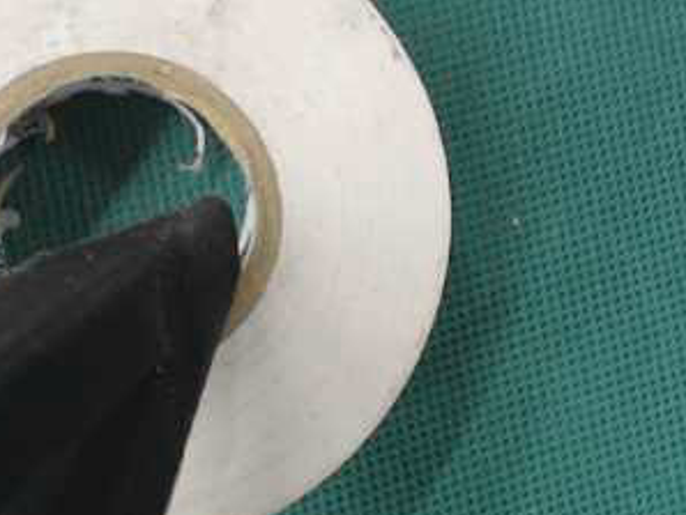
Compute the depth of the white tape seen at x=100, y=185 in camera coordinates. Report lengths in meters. 0.183
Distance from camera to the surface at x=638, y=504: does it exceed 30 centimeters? No.
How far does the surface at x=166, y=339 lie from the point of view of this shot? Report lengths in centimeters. 13.5
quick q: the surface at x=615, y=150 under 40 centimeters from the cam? Yes.
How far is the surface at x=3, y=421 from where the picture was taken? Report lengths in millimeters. 100
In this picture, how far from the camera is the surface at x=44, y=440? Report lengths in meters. 0.107
